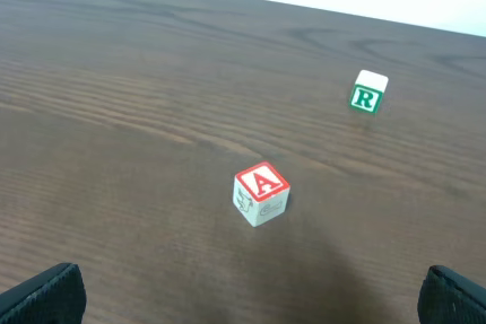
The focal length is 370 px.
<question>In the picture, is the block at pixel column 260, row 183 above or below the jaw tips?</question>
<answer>above</answer>
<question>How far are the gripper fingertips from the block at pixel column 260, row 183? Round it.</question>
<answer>7 inches</answer>
